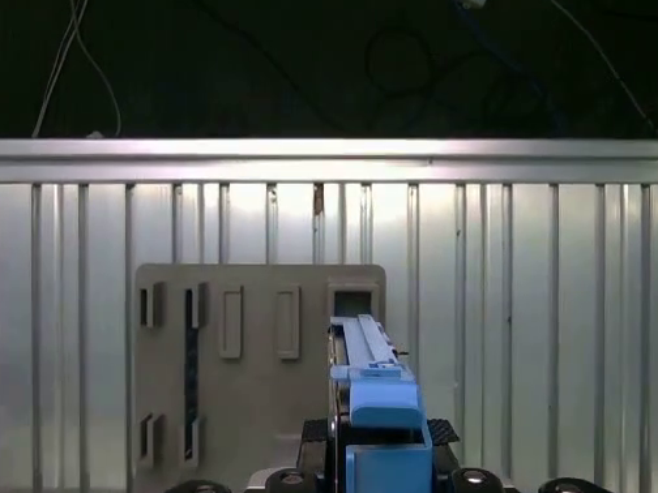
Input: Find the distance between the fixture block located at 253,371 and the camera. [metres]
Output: about 0.431 m
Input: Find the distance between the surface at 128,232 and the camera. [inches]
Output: about 17.5 in
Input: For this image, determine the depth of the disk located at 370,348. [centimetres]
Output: about 18.3 cm
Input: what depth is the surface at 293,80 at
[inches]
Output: about 50.6 in
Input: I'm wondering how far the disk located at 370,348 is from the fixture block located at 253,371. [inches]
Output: about 10.6 in
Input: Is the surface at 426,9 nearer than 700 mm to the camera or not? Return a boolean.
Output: false
